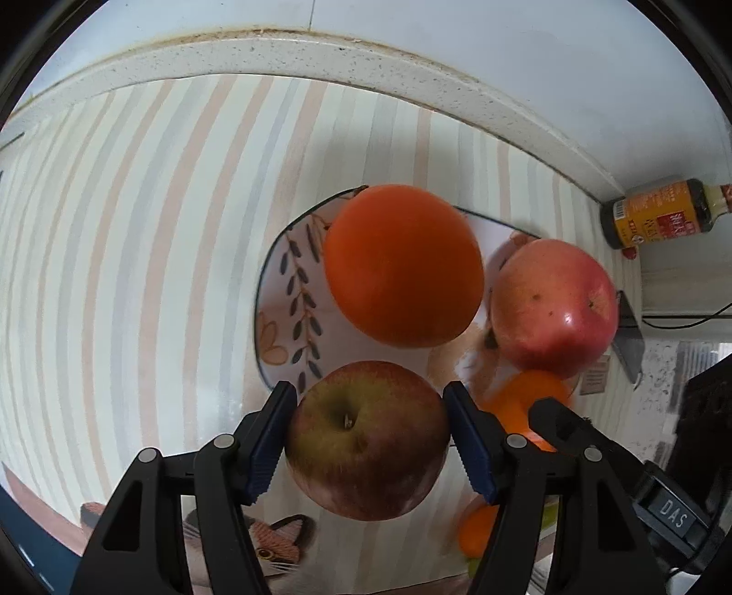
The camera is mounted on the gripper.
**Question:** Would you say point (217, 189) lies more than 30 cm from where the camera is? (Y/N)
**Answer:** N

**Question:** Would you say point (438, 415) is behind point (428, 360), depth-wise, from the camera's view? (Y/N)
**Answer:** N

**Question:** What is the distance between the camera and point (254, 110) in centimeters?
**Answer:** 16.0

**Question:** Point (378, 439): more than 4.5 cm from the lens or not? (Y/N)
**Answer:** Y

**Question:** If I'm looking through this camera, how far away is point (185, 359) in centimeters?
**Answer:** 15.0

